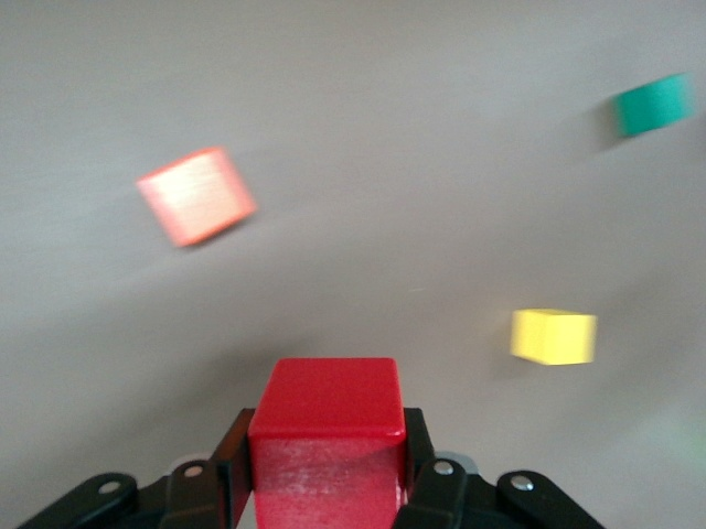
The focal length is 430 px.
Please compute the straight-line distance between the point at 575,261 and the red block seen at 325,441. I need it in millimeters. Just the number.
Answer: 447
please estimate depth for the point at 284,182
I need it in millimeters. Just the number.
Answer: 351
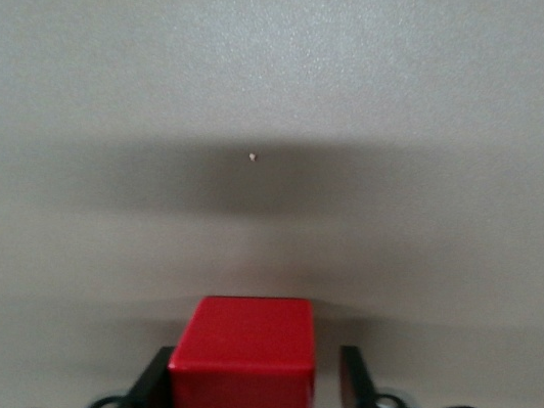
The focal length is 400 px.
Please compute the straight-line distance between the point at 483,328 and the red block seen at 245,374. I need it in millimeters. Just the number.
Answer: 112
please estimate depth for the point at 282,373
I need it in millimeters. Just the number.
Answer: 133
